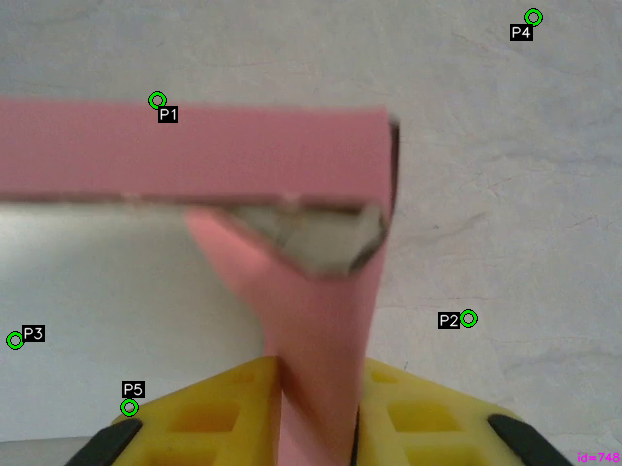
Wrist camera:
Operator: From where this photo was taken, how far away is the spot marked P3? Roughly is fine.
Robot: The depth is 27 centimetres.
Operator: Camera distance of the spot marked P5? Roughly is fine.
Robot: 27 centimetres.
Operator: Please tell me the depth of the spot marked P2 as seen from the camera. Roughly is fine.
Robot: It's 31 centimetres away.
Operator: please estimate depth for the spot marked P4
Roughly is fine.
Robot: 34 centimetres, roughly.
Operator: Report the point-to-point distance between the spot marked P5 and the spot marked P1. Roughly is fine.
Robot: Close to 23 centimetres.
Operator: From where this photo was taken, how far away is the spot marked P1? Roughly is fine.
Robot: It's 30 centimetres away.
